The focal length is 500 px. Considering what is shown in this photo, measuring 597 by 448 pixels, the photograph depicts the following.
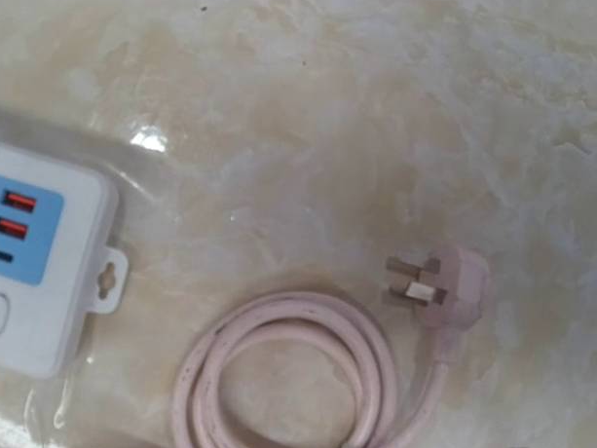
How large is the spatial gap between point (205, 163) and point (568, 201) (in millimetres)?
190

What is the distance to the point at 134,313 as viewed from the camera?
0.20 m

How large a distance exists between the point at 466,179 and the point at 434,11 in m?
0.09

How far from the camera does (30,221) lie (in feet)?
0.53

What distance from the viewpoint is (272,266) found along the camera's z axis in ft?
0.69

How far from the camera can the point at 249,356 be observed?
0.21 m

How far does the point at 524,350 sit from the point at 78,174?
0.22 m

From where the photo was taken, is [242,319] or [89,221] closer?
[89,221]

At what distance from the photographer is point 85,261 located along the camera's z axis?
0.17 m

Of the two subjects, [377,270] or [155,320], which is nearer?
[155,320]

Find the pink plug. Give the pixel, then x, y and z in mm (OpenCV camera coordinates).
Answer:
(446, 286), at (61, 26, 199)

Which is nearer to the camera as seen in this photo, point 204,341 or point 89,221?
point 89,221

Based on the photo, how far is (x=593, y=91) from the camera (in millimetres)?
258

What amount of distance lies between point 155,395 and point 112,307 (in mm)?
42

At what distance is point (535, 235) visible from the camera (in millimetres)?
242

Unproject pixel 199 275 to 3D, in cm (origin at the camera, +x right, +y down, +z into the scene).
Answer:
(-4.1, 2.1, 20.5)

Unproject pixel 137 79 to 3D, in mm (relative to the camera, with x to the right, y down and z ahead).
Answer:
(-69, -62, 204)

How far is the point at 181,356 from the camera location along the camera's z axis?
0.20 metres
